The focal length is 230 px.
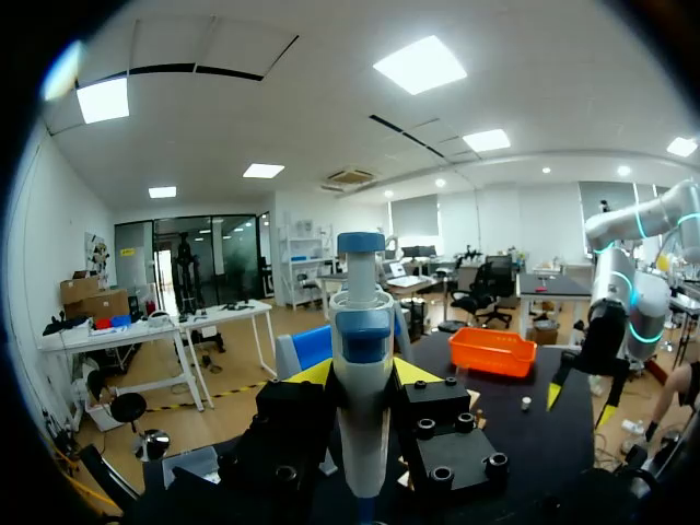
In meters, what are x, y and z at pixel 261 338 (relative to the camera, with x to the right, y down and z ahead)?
(-1.433, 0.922, 3.030)

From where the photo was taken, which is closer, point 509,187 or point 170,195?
point 170,195

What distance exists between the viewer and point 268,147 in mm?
2606

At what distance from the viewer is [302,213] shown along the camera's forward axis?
199.41 inches

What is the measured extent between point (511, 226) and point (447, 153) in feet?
7.897

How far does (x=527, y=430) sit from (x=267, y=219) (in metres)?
6.239

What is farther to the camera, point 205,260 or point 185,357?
point 205,260

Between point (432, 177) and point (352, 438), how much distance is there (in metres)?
4.790

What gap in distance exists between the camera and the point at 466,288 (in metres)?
3.968

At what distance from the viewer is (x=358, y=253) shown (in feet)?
0.273

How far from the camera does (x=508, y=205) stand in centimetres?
428.7

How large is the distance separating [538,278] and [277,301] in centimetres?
503.2

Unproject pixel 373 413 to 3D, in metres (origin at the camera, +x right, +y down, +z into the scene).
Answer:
(0.005, 0.058, 0.083)

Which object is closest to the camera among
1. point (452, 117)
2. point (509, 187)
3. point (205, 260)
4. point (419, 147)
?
point (452, 117)

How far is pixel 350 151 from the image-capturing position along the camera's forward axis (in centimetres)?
311.7

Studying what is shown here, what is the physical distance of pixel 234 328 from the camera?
135.43 inches

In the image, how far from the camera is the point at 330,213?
553.3 centimetres

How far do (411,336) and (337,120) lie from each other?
2.748 metres

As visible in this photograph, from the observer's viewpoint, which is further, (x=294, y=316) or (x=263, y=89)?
(x=294, y=316)

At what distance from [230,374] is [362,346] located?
252.7 cm

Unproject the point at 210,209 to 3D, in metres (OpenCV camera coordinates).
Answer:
(-3.709, -1.588, 4.663)

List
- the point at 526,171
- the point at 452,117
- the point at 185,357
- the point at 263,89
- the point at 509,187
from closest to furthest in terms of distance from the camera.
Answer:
the point at 185,357
the point at 263,89
the point at 452,117
the point at 526,171
the point at 509,187

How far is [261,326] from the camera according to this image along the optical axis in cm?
357.1
